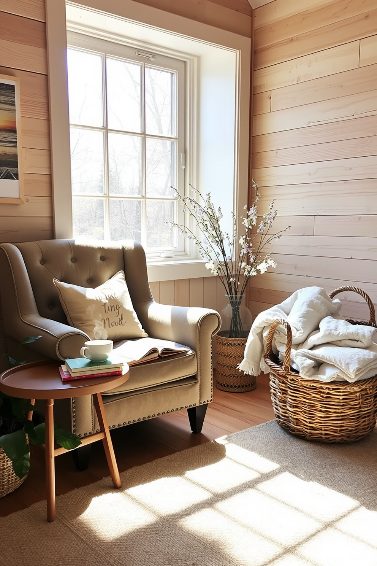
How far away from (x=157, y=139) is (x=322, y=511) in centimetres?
242

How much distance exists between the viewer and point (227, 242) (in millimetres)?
3422

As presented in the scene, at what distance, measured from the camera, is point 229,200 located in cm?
339

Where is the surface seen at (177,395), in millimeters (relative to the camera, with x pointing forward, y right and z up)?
(2262, -49, -504)

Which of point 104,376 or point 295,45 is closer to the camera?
point 104,376

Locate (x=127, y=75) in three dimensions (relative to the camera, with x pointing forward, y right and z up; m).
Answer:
(3.11, -0.38, 1.28)

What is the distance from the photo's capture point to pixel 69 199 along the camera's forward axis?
2.60 meters

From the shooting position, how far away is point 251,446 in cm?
227

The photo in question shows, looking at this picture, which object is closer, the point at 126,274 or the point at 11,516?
the point at 11,516

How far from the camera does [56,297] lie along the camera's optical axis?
93.3 inches

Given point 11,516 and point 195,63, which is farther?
point 195,63

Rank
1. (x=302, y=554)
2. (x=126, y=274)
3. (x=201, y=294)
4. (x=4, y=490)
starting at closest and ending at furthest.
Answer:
(x=302, y=554), (x=4, y=490), (x=126, y=274), (x=201, y=294)

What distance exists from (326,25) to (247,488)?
252 centimetres

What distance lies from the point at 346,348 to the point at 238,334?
0.94 meters

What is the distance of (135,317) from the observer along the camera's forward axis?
2461 mm

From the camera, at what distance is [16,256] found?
7.39 feet

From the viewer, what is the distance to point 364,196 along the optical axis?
2.75 metres

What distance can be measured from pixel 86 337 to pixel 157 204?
5.18 ft

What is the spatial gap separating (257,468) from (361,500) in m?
0.42

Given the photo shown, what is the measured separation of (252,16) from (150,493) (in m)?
3.00

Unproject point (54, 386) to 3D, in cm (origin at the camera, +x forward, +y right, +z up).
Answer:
(168, -45, -34)

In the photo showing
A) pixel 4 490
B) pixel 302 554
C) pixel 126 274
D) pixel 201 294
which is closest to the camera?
pixel 302 554

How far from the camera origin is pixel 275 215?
9.75 feet
